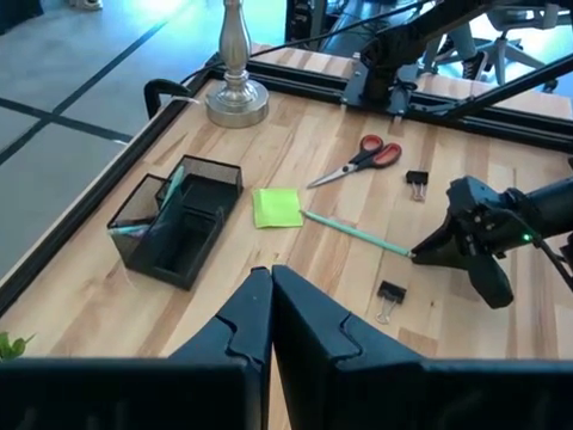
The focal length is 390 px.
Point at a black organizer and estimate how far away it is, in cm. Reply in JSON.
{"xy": [166, 251], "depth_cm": 55.6}
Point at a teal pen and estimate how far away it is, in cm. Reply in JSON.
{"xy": [349, 231], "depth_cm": 58.7}
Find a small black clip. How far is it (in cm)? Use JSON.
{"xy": [416, 177], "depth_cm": 64.9}
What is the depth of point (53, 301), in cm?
53.0
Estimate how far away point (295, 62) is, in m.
0.907
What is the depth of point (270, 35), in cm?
272.0
